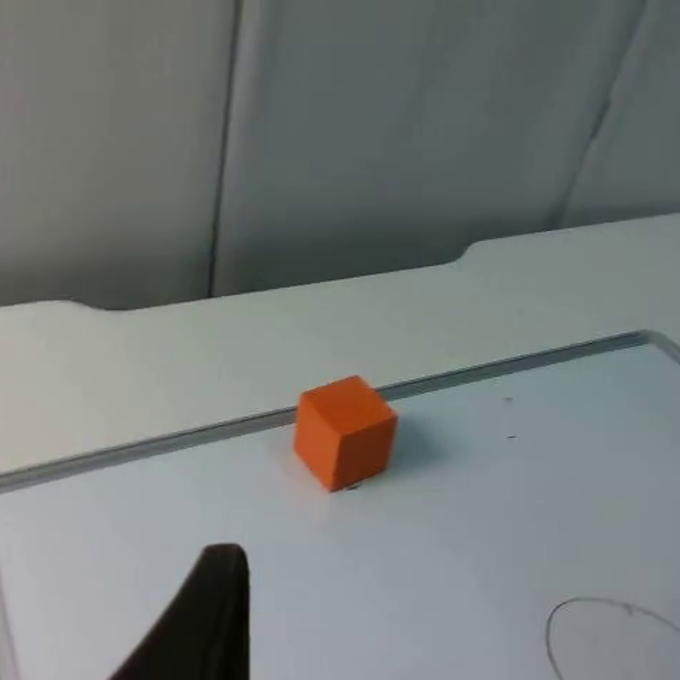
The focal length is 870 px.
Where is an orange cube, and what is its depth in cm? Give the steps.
Pixel: (344, 421)
Edges: (329, 384), (361, 479)
Size in pixels = sqrt((361 - 329)^2 + (479 - 384)^2) = 100 px
True size ≈ 6.8 cm
Distance = focal length * true size / size in pixels = 870 * 6.8 / 100 = 59.2 cm
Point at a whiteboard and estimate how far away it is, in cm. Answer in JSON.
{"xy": [546, 531], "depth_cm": 57.4}
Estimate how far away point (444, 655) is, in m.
0.492
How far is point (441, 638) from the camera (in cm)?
50.0
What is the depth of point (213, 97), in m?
0.708
